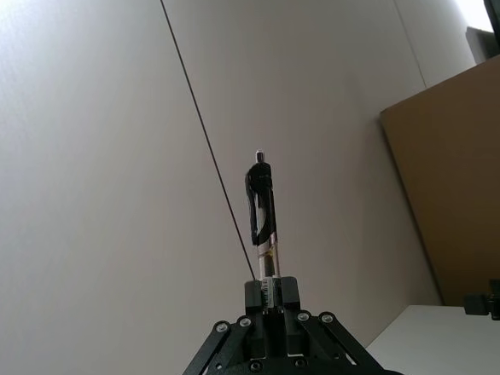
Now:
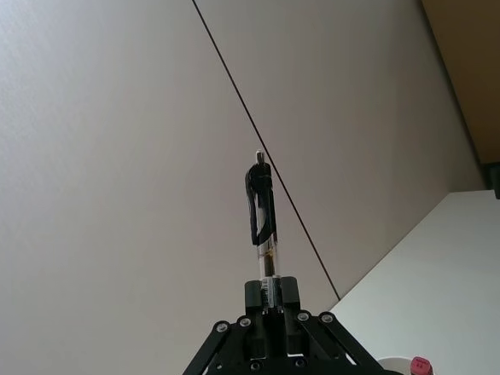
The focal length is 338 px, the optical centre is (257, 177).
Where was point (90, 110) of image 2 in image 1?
[84, 186]
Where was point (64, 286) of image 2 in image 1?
[6, 371]
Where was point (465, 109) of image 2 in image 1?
[422, 227]
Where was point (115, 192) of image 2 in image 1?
[89, 269]
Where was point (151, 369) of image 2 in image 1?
out of view
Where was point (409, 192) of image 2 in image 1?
[372, 301]
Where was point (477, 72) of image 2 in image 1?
[431, 196]
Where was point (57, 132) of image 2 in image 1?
[46, 203]
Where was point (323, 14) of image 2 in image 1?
[304, 131]
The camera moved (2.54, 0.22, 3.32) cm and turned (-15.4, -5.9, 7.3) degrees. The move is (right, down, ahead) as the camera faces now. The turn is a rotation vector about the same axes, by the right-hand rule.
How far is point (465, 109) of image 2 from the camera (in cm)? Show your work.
In image 1: (422, 227)
Lens distortion: small
Without the rotation = (422, 227) rotated by (15.4, 5.9, -7.3) degrees = (468, 111)
Parallax in x = 468 - 465 = 3 px, too small to triangulate
Estimated depth ≈ 85.8 cm
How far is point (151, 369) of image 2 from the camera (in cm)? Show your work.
In image 1: out of view, so can't triangulate
Estimated depth ≈ 45.5 cm
